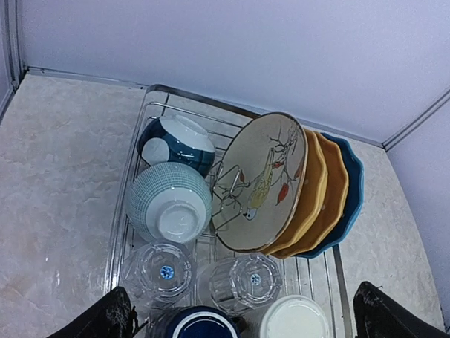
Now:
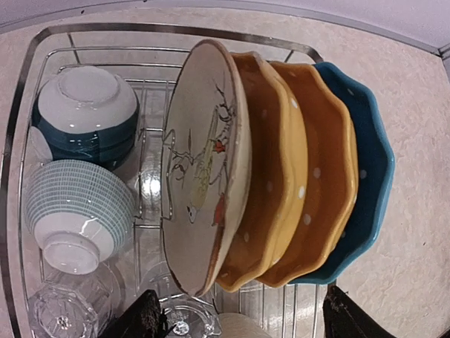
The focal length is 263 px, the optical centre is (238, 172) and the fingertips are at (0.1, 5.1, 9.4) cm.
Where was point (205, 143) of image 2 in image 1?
[263, 168]
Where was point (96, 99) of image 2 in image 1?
[196, 131]
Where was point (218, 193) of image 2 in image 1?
[280, 186]
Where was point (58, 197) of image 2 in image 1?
[180, 178]
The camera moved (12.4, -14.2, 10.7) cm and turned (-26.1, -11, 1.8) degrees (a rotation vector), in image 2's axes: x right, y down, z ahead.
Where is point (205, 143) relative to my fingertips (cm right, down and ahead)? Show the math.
Match in image 1: (263, 168)
Lens distortion: small
Corrected for the turn = (263, 168) rotated by (26.1, 11, -1.8) degrees = (321, 33)
Shift in x = 321 - 205 = 116 px
Pixels from centre = 321 - 238 = 83 px
Depth = (focal length × move right - pixels from centre × move ahead) / shift = (263 × 12.4 - 83 × 10.7) / 116 = (3261.2 - 888.1) / 116 = 2373.1 / 116 = 20.5 cm
Right of the camera = (x - centre x) × depth / focal length = (205 - 238) × 20.5 / 263 = -2.6 cm
Down from the camera = (y - centre y) × depth / focal length = (143 - 172) × 20.5 / 263 = -2.3 cm
Offset = (right, down, depth) - fingertips = (-2.6, -2.3, 20.5) - (0.1, 5.1, 9.4) = (-2.7, -7.4, 11.1) cm
Between the fingers? no
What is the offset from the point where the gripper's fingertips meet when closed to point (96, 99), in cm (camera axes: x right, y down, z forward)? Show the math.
Match in image 1: (196, 131)
Lens distortion: too large to triangulate
Depth ≈ 19.2 cm
Right of the camera ≈ -11.8 cm
Down from the camera ≈ -6.1 cm
Offset = (right, down, depth) - fingertips = (-11.8, -6.1, 19.2) - (0.1, 5.1, 9.4) = (-11.9, -11.2, 9.8) cm
Between the fingers? no
